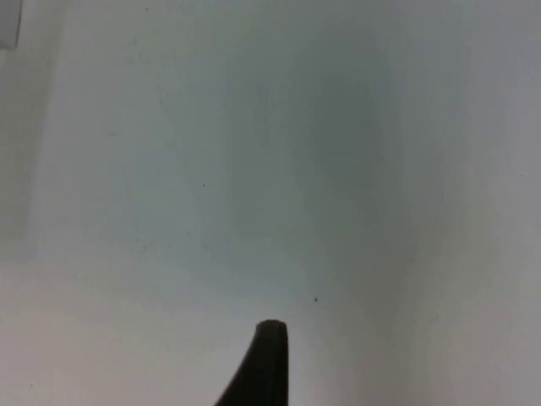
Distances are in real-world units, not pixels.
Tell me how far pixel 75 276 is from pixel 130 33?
165 mm

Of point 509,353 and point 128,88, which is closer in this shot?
point 509,353

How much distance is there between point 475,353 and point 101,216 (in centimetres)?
25.1

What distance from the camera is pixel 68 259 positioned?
0.336 meters

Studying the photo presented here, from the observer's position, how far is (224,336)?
0.326 metres

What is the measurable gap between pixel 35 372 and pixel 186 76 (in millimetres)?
214

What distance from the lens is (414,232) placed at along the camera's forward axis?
1.070 feet

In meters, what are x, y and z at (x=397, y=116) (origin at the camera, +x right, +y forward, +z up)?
(0.083, 0.334, 0.065)

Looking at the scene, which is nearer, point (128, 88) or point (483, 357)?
point (483, 357)

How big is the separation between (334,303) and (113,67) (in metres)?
0.213

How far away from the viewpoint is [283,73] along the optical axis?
1.116 feet

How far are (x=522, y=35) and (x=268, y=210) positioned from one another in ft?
0.651

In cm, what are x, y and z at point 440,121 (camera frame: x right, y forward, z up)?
(11.0, 33.2, 6.2)

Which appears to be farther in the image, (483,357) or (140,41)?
(140,41)

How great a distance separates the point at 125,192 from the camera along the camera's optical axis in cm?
33.8

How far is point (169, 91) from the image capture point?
0.343 meters

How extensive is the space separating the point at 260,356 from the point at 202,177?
0.249m

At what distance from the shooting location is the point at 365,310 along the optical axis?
1.060ft

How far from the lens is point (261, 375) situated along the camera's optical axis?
0.293ft

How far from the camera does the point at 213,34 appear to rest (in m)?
0.345

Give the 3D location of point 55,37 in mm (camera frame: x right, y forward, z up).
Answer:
(-144, 350, 121)
